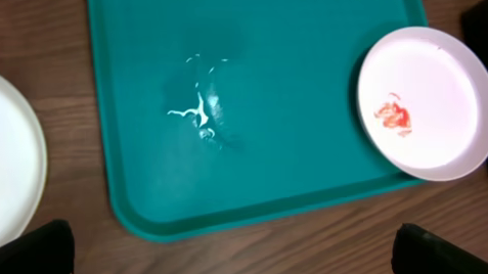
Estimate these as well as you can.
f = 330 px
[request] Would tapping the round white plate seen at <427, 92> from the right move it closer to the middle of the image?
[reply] Yes
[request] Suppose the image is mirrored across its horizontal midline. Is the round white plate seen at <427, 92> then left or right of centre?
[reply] Right
